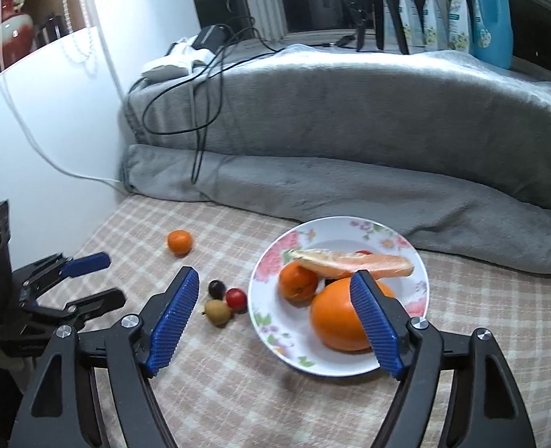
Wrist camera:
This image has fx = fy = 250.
which is deeper the point at (341,250) or the point at (193,406)
Reply in plain English.
Answer: The point at (341,250), by depth.
Depth comparison between the point at (245,212) and the point at (156,324): which is farther? Reply in plain English.
Answer: The point at (245,212) is more distant.
When you look at this photo, can you tell me which of the two, the point at (150,331) or the point at (283,131), is positioned farther away from the camera that took it? Reply in plain English.
Answer: My answer is the point at (283,131).
how far away is the point at (263,403) from the camera in this shot
Give it in centimeters. A rough figure will do. Reply in plain English.
Answer: Maybe 18 cm.
